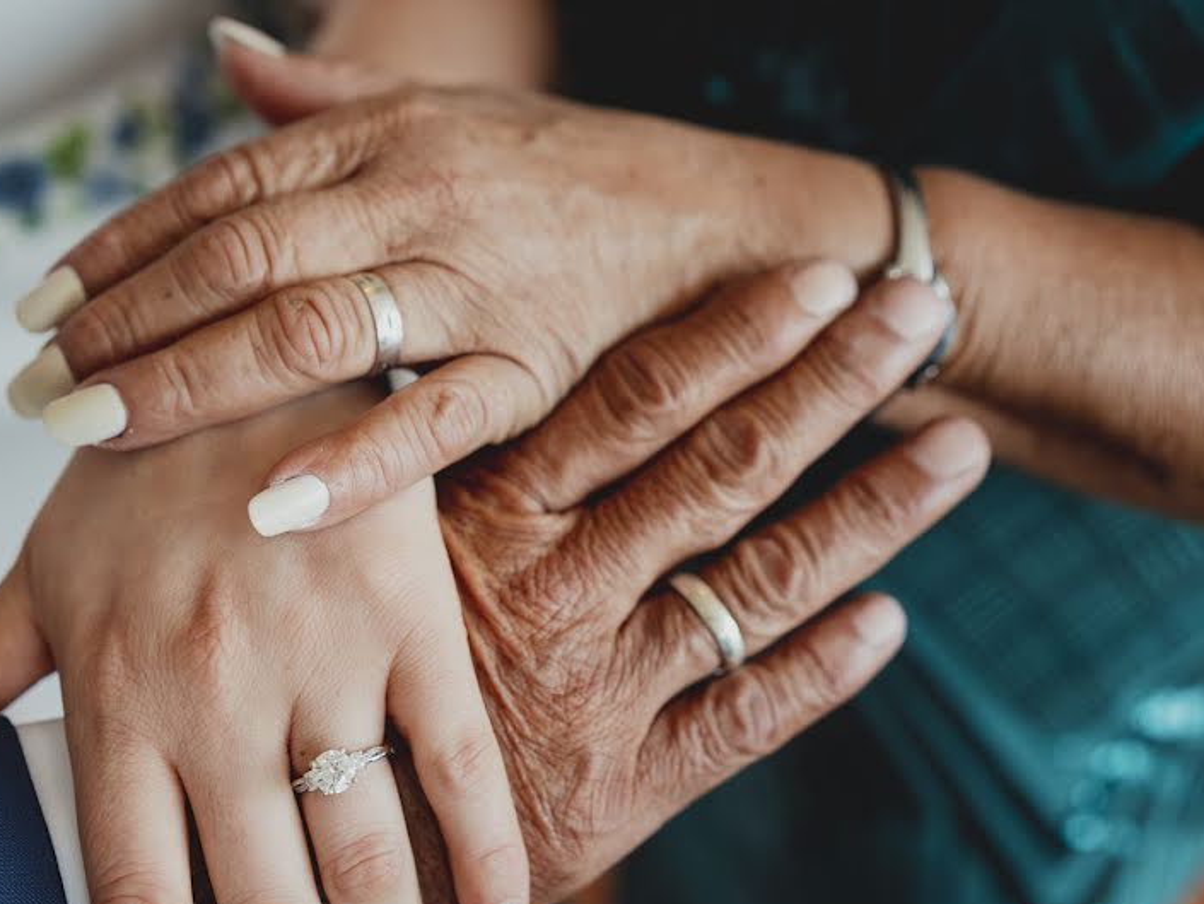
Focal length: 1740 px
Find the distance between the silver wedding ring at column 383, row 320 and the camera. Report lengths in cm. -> 36.7 cm
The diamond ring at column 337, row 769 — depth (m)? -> 0.349 m
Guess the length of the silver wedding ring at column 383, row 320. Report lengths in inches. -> 0.8 in
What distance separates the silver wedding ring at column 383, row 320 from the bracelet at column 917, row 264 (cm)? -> 13.0 cm
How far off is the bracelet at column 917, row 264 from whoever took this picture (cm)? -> 40.6 cm
